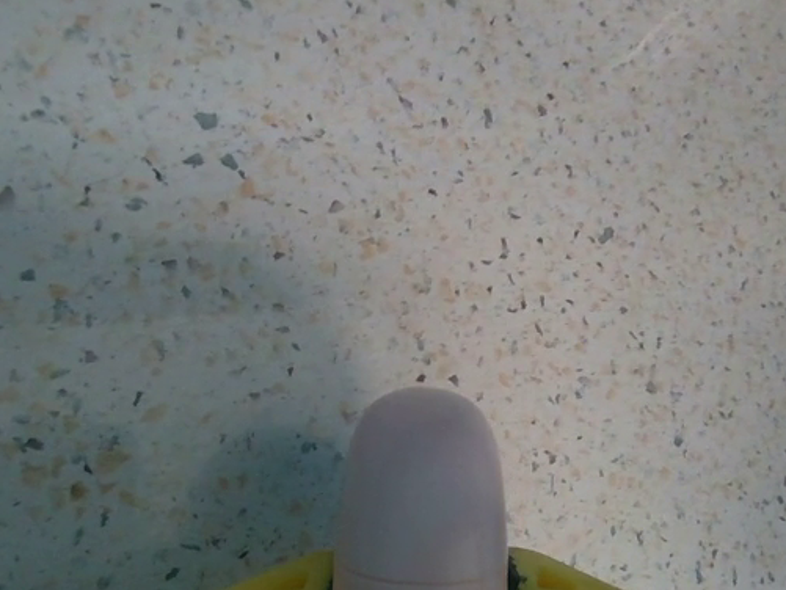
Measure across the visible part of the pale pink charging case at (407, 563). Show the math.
True span ≈ 2.0 cm
Endpoints: (334, 563), (507, 563)
Span in pixels = 507 - 334 = 173 px
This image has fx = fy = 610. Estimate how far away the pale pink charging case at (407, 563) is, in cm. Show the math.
Depth = focal length × true span / span in pixels = 610 × 2.0 / 173 = 7.1 cm
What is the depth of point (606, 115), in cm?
18.0
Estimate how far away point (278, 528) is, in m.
0.111
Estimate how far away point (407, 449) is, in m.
0.071
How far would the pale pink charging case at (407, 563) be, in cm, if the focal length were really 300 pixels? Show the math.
Depth = focal length × true span / span in pixels = 300 × 2.0 / 173 = 3.5 cm
